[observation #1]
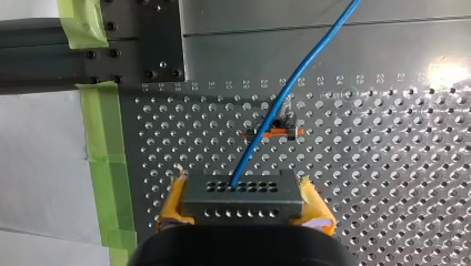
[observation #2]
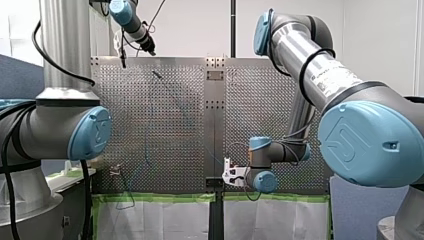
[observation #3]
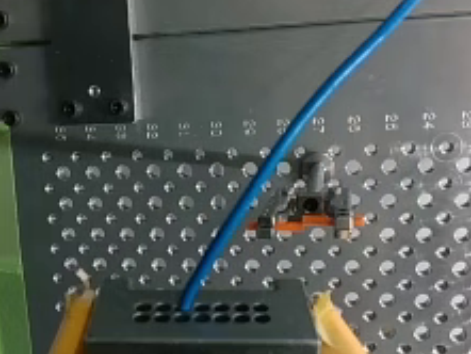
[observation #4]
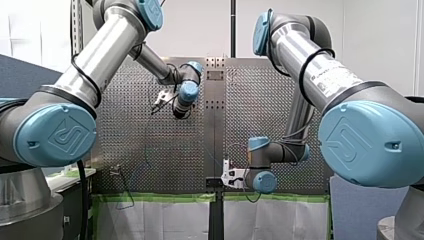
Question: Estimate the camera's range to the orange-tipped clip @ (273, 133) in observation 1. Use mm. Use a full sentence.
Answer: The orange-tipped clip @ (273, 133) in observation 1 lies at roughly 217 mm from the camera.

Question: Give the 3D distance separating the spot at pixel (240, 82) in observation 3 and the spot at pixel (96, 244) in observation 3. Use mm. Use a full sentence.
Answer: The actual distance between the spot at pixel (240, 82) in observation 3 and the spot at pixel (96, 244) in observation 3 is close to 137 mm.

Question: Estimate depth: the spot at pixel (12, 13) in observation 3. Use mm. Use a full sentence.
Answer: The camera is separated from the spot at pixel (12, 13) in observation 3 by 395 mm.

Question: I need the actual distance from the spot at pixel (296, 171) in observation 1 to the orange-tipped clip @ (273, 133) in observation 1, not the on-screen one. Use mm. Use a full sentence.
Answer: A straight line from the spot at pixel (296, 171) in observation 1 to the orange-tipped clip @ (273, 133) in observation 1 would be 180 mm long.

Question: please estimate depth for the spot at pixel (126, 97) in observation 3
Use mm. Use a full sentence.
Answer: From the lens, the spot at pixel (126, 97) in observation 3 is about 387 mm away.

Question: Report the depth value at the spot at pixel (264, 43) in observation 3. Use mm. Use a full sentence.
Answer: The distance from the camera to the spot at pixel (264, 43) in observation 3 is 377 mm.

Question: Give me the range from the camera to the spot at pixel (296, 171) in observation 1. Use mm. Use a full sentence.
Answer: The spot at pixel (296, 171) in observation 1 appears at a camera distance of 386 mm.

